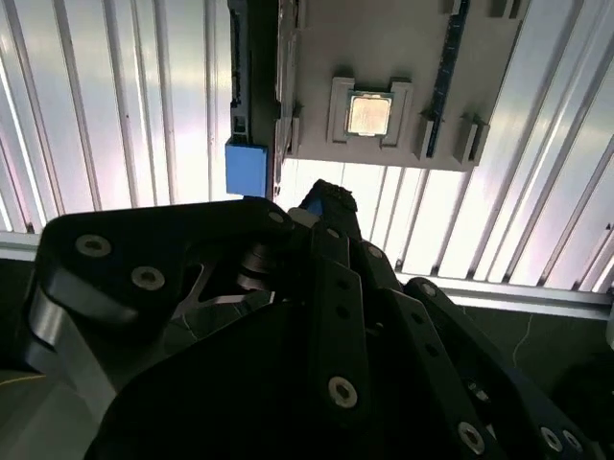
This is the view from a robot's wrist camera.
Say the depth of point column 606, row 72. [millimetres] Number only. 308
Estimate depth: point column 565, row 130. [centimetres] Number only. 33.3
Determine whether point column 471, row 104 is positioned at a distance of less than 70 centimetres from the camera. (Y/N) Y
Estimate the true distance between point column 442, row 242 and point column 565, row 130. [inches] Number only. 5.8
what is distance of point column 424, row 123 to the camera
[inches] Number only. 12.3
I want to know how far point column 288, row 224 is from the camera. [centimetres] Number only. 11.2
